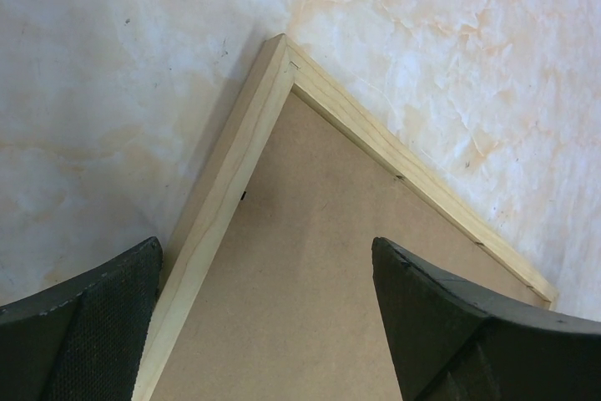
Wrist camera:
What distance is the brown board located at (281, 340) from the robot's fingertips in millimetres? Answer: Approximately 69 mm.
